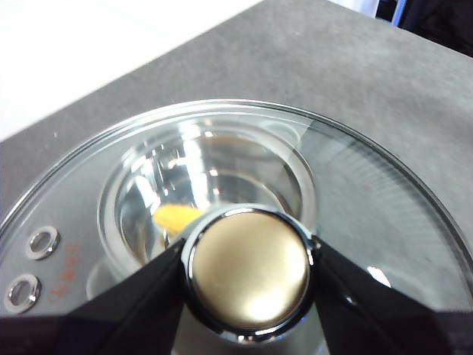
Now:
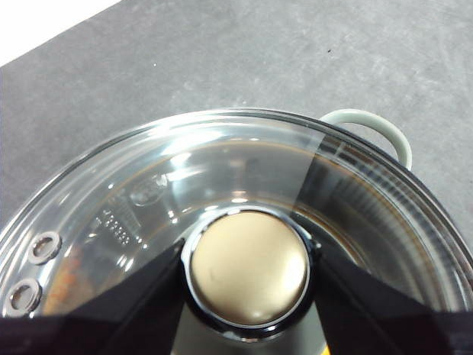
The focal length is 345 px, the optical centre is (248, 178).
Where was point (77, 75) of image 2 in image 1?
[121, 106]
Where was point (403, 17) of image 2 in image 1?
[339, 71]
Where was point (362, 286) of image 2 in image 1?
on the gripper
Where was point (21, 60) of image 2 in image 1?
[85, 97]
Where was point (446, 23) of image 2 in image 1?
[368, 74]
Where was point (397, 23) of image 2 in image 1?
[334, 74]
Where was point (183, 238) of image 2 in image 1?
on the gripper
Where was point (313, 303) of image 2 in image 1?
on the gripper
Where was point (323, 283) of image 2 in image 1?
on the gripper
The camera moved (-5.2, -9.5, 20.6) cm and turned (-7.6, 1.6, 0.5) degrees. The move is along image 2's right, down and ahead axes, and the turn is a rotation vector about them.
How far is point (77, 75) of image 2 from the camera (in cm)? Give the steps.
In image 1: (121, 106)
Lens distortion: small
Without the rotation = (121, 106) rotated by (7.6, -1.6, -0.5) degrees = (104, 57)
Shift in x = 104 - 77 = 27 px
Pixels from centre = 104 - 248 = -144 px
Depth = (focal length · move right - pixels from centre · move ahead) / shift = (345 · (-5.2) - (-144) · 20.6) / 27 = (-1794 - (-2966.4)) / 27 = 1172.4 / 27 = 43.4 cm
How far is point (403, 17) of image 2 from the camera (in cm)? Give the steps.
In image 1: (339, 71)
Lens distortion: small
Without the rotation = (339, 71) rotated by (7.6, -1.6, -0.5) degrees = (332, 19)
Shift in x = 332 - 403 = -71 px
Pixels from centre = 332 - 248 = 84 px
Depth = (focal length · move right - pixels from centre · move ahead) / shift = (345 · (-5.2) - 84 · 20.6) / (-71) = (-1794 - 1730.4) / (-71) = -3524.4 / (-71) = 49.6 cm
